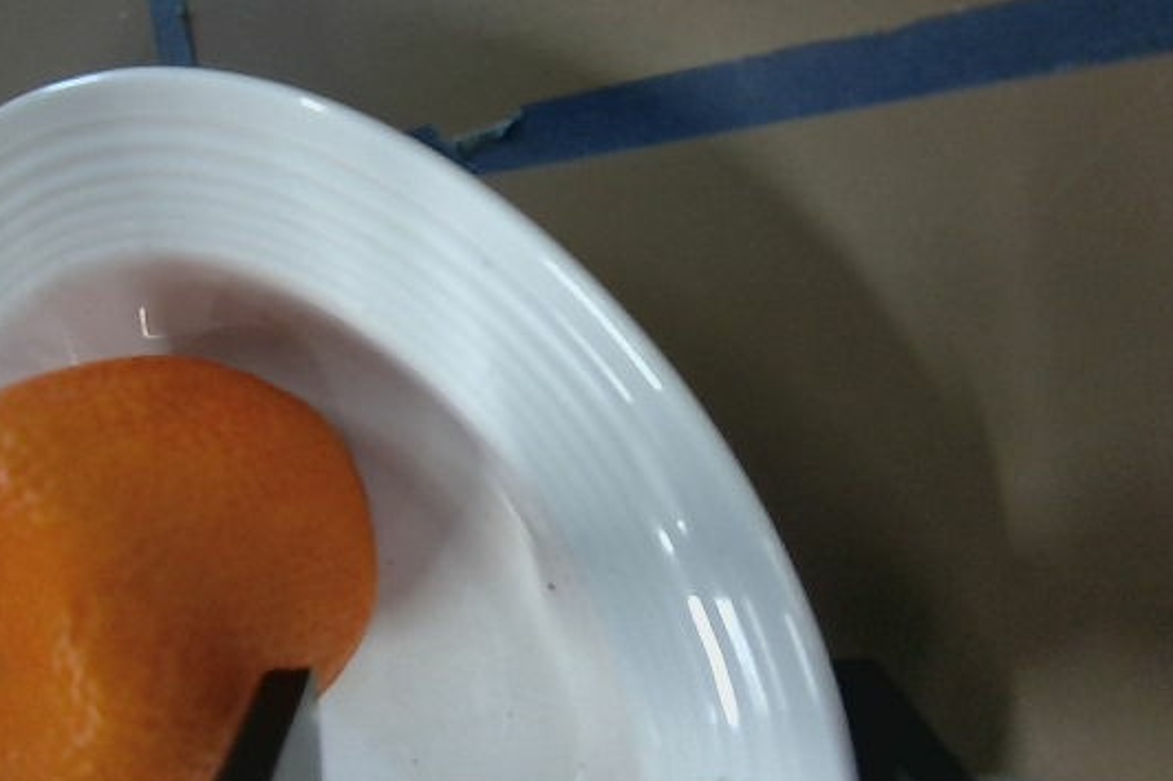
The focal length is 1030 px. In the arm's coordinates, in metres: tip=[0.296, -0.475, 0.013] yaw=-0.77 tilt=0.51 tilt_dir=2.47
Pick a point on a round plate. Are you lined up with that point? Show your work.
Round plate: pixel (589, 678)
Where the gripper would land: (581, 687)
Gap right in the picture: about 0.002 m
Gap up in the picture: about 0.002 m
Picture right, in the arm's axes = (cos(yaw), sin(yaw)) = (cos(-0.77), sin(-0.77)) = (0.718, -0.696)
Picture up, in the arm's axes = (-sin(yaw), cos(yaw)) = (0.696, 0.718)
Move = gap right * picture right + gap up * picture up = 0.002 * (0.718, -0.696) + 0.002 * (0.696, 0.718) = (0.003, 0.000) m
Target = tip + move = (0.296, -0.475) + (0.003, 0.000) = (0.299, -0.475) m
Length of the move = sqrt(0.003^2 + 0.000^2) = 0.003 m
Lined up (within 0.02 m)? 0.003 < 0.02, so yes
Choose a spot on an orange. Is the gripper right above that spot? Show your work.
Orange: pixel (128, 535)
Where the gripper would land: (581, 687)
Gap right in the picture: about -0.047 m
Gap up in the picture: about 0.034 m
Picture right, in the arm's axes = (cos(yaw), sin(yaw)) = (cos(-0.77), sin(-0.77)) = (0.718, -0.696)
Picture up, in the arm's axes = (-sin(yaw), cos(yaw)) = (0.696, 0.718)
Move = gap right * picture right + gap up * picture up = -0.047 * (0.718, -0.696) + 0.034 * (0.696, 0.718) = (-0.010, 0.057) m
Target = tip + move = (0.296, -0.475) + (-0.010, 0.057) = (0.286, -0.418) m
Length of the move = sqrt((-0.010)^2 + 0.057^2) = 0.058 m
Lined up (within 0.02 m)? 0.058 >= 0.02, so no
